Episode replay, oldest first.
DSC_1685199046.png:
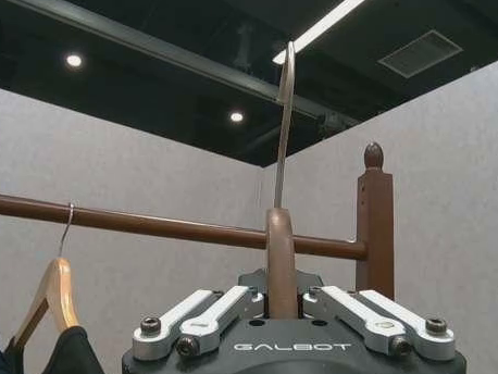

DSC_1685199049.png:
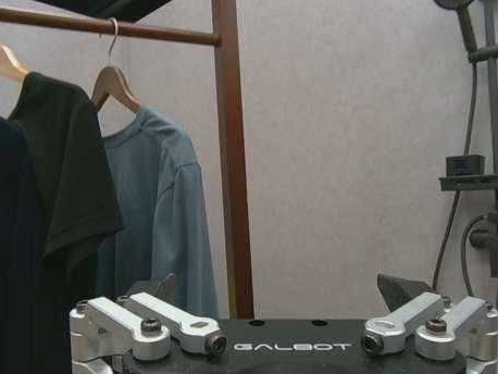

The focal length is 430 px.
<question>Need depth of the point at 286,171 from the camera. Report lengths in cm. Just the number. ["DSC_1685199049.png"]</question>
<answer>176</answer>
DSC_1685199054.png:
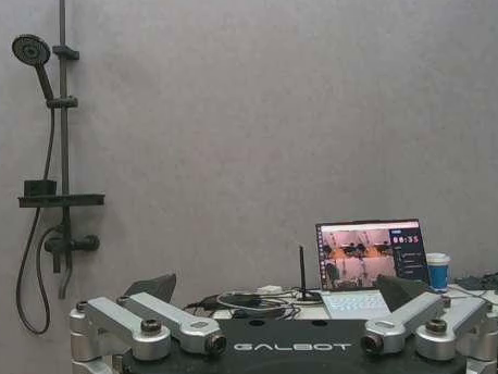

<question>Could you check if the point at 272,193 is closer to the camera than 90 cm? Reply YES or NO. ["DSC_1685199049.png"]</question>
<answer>NO</answer>
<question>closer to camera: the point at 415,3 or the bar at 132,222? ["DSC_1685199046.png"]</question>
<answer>bar at 132,222</answer>
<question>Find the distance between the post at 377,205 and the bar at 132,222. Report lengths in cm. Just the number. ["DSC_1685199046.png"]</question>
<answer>31</answer>
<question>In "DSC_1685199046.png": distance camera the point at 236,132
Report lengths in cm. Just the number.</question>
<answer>633</answer>
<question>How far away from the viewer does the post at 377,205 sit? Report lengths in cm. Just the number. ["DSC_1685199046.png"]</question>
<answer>56</answer>
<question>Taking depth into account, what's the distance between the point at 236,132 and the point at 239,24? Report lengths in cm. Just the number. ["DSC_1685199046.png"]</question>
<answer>213</answer>
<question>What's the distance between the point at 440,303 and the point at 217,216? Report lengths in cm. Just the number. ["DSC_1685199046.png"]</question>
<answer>133</answer>
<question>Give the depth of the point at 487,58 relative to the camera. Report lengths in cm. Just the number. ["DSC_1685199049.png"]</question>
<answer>117</answer>
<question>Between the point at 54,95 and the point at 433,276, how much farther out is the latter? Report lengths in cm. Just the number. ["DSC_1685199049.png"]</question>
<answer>81</answer>
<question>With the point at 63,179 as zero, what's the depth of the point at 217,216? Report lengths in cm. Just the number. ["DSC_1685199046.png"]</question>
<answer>35</answer>
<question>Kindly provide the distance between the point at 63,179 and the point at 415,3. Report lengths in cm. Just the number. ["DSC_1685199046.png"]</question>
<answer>288</answer>
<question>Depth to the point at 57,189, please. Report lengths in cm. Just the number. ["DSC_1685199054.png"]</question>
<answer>160</answer>
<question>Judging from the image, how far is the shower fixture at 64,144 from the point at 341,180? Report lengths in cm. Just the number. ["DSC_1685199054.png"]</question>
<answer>103</answer>
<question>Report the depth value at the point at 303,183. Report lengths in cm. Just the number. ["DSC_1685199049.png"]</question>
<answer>170</answer>
